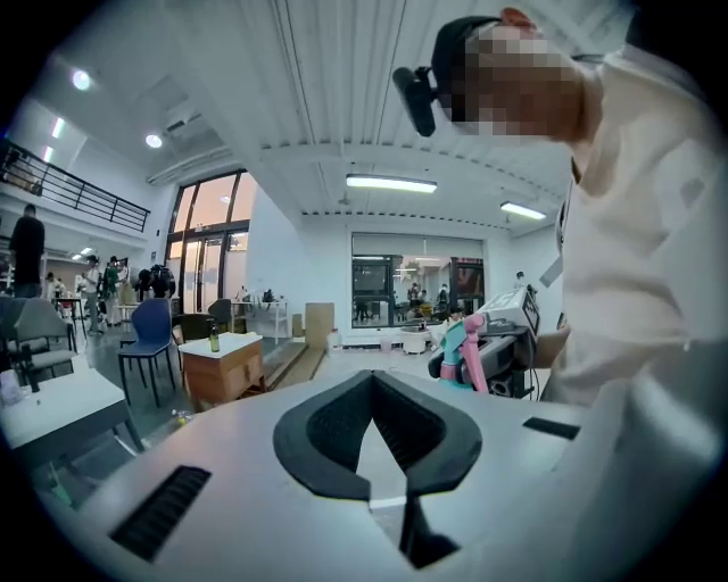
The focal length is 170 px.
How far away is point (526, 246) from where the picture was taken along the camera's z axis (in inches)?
130.84

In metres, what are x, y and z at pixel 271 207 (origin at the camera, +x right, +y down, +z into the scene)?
(-2.212, -1.881, 3.484)

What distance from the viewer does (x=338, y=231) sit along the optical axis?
11.877 ft

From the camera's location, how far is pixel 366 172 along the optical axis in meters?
2.142

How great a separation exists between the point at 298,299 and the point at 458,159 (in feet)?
12.098

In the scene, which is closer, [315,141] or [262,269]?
[315,141]

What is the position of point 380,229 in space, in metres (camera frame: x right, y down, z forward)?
(0.300, -1.315, 3.683)

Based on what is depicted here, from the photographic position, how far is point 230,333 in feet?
4.636

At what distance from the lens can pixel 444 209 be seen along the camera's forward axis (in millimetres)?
3200

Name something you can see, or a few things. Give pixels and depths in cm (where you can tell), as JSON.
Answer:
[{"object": "bottle", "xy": [453, 352], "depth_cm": 17.6}, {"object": "blue chair", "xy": [149, 333]}, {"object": "wooden table", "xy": [222, 365], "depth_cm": 87.2}]

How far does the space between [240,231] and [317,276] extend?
8.134 feet

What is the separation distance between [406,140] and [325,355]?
3448 mm

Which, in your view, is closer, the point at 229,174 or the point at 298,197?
the point at 298,197

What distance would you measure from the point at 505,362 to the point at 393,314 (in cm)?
370.7

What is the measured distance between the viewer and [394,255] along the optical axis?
3858mm

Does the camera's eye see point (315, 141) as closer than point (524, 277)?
Yes

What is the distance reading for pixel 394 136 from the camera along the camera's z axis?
59.43 inches

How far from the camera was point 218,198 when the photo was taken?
12.008 feet
